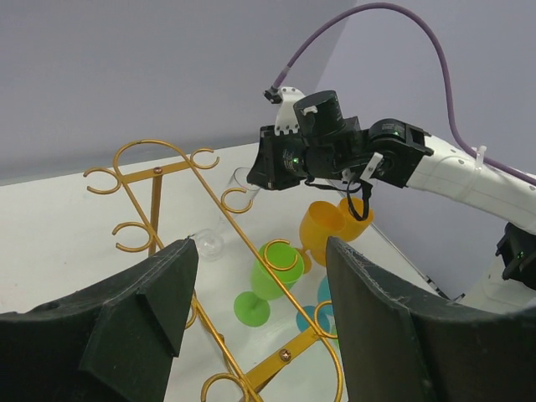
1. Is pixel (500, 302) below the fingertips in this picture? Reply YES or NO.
YES
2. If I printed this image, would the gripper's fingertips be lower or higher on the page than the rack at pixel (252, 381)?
higher
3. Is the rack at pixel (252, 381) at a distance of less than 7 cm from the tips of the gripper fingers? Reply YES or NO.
NO
